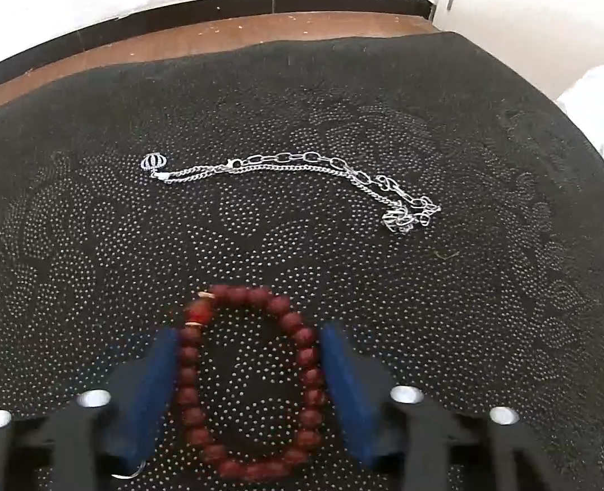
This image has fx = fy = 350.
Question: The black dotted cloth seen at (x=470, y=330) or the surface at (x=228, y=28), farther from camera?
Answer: The surface at (x=228, y=28).

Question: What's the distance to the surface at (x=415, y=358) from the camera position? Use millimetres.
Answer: 126 millimetres.

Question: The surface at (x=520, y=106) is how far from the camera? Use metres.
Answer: 0.240 metres.

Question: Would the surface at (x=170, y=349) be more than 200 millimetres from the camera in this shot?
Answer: No.

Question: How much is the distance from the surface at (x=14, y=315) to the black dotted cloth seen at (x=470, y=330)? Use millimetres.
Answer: 201 millimetres.

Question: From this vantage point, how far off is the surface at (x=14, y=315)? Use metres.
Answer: 0.111 metres.

